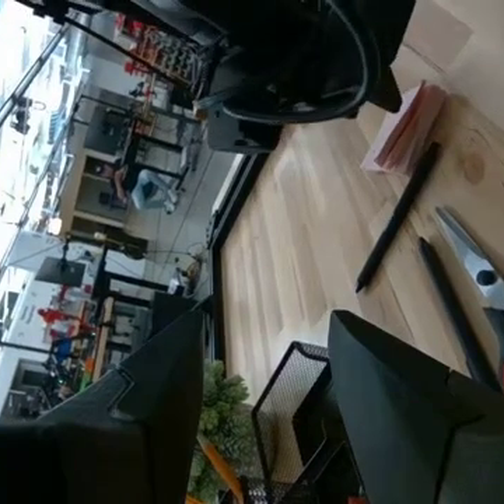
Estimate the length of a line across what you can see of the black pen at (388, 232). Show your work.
Physical size ≈ 14.4 cm
Opposite edges: (356, 291), (437, 143)
Size in pixels = √((437 - 356)² + (291 - 143)²) = 169 px
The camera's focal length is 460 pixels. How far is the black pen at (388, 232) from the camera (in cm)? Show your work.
Distance = focal length × physical size / size in pixels = 460 × 14.4 / 169 = 39.2 cm
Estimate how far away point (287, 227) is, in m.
0.615
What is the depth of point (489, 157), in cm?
30.9
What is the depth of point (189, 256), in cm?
474.5
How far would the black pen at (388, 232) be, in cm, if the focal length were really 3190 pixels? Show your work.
Distance = focal length × physical size / size in pixels = 3190 × 14.4 / 169 = 271.8 cm
